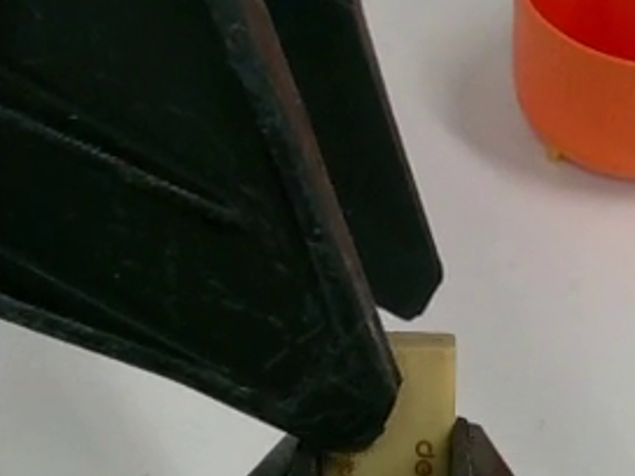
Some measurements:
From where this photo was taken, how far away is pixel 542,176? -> 503mm
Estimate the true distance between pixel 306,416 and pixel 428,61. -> 471mm
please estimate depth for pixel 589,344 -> 432mm
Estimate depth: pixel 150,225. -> 122mm
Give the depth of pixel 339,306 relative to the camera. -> 122mm
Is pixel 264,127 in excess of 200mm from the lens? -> no
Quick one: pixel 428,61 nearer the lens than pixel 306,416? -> no
